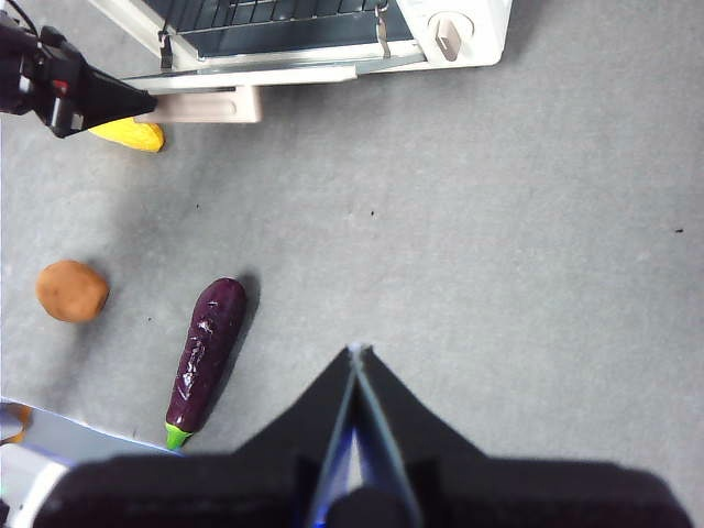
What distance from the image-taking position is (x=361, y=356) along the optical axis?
0.400 ft

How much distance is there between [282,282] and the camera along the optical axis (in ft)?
1.61

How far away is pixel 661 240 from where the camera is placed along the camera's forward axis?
37.0 cm

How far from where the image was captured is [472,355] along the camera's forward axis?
15.85 inches

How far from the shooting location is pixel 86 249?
2.003ft

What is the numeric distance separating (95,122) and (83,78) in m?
0.04

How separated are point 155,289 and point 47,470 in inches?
8.92

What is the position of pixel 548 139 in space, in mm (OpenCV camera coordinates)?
(159, -105, 423)

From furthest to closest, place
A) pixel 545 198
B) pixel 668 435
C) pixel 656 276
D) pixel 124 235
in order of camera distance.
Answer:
pixel 124 235 → pixel 545 198 → pixel 656 276 → pixel 668 435

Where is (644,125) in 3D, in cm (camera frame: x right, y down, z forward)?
(22.5, -10.9, 39.6)

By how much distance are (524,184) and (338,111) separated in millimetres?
209

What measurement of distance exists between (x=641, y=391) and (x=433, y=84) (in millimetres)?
320

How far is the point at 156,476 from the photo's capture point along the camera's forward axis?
54mm

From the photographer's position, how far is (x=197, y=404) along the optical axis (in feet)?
1.51

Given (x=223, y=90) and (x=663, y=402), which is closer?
(x=663, y=402)

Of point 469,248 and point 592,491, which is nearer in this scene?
point 592,491

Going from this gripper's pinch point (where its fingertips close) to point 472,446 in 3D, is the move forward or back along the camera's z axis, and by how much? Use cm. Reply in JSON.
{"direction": "back", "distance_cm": 4.9}

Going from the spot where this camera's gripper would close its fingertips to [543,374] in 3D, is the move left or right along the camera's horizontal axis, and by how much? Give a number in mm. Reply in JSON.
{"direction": "right", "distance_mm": 139}

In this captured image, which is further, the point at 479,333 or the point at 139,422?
the point at 139,422

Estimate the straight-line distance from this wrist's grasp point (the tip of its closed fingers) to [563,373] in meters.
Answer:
0.29

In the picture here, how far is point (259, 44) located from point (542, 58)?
26.6cm

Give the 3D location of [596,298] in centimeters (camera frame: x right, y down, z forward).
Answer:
(17.8, 2.7, 37.7)

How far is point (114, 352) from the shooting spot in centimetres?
55.0

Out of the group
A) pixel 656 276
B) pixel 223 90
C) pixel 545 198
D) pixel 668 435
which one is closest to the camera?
pixel 668 435

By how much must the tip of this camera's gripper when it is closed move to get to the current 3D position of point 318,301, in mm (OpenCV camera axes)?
(-40, 12, 336)

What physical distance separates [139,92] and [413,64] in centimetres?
25.1

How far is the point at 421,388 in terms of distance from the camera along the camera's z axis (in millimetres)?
411
